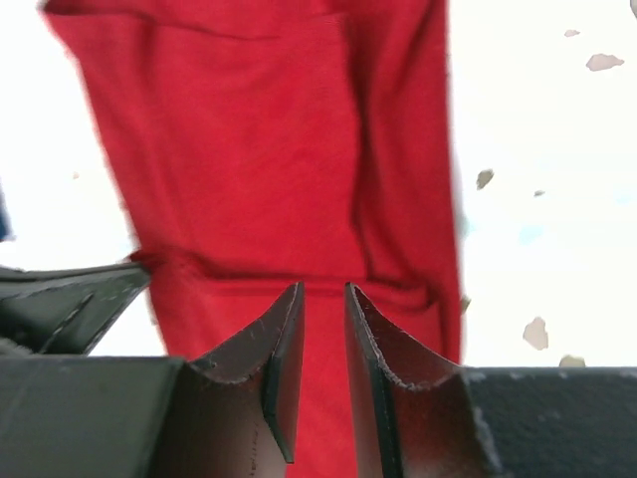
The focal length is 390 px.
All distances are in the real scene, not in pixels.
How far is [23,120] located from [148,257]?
209mm

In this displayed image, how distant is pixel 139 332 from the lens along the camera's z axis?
38.4cm

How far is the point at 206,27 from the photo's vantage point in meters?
0.216

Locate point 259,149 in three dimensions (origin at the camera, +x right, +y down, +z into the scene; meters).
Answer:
(-0.038, -0.054, 0.223)

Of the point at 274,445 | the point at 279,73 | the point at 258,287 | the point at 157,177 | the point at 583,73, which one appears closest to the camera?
the point at 274,445

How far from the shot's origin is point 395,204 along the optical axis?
193 millimetres

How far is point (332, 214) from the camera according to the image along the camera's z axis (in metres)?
0.207

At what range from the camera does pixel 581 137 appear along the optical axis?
150mm

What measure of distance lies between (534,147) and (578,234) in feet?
0.133

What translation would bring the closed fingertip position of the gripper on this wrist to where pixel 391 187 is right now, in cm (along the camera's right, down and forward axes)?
(3.3, -4.6, 4.1)

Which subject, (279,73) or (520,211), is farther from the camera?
(279,73)

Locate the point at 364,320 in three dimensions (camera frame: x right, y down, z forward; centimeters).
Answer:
(1.0, 2.0, 10.3)

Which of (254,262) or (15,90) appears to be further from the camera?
(15,90)

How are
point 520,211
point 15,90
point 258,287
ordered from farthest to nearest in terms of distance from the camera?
1. point 15,90
2. point 258,287
3. point 520,211

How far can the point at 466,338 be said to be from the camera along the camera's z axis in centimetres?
20.4

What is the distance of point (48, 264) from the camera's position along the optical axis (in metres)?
0.446

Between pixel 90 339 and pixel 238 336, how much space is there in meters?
0.226

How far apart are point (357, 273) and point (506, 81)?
11.3 centimetres

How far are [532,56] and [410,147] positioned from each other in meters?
0.058

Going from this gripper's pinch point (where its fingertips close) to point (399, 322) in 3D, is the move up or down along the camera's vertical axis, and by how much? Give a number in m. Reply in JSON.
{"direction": "down", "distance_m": 0.023}

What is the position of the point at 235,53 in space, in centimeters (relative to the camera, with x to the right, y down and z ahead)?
(-4.9, -10.3, 20.9)

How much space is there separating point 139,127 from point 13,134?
0.738ft

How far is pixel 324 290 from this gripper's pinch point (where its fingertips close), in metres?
0.076

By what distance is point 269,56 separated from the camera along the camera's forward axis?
0.198m

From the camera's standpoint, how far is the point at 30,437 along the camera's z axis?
0.030 metres

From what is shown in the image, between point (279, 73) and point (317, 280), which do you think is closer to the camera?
point (279, 73)

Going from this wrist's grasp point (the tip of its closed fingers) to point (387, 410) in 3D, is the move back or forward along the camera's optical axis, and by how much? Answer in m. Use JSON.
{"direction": "back", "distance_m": 0.099}
